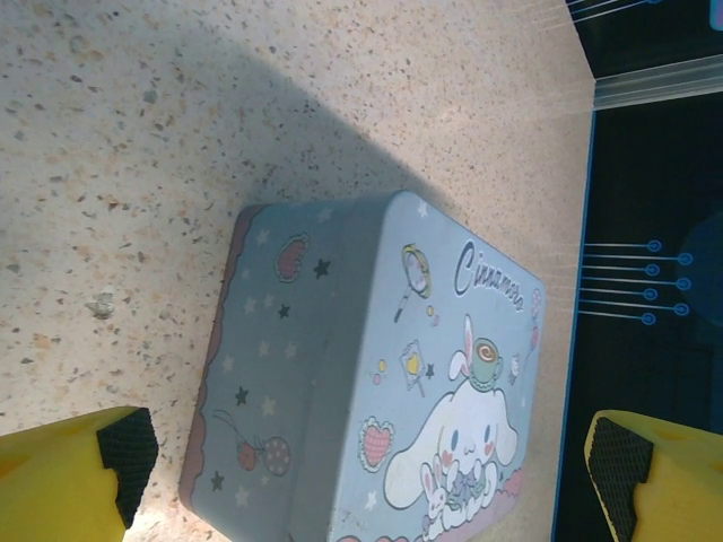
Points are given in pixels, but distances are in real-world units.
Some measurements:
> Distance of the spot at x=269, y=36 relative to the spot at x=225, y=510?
18.3cm
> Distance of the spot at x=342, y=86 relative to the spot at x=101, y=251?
14.2cm
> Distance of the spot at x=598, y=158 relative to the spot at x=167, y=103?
74.7cm
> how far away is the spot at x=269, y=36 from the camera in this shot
18.5cm
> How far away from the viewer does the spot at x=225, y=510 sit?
14.4cm
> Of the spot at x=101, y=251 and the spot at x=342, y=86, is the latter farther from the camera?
Yes
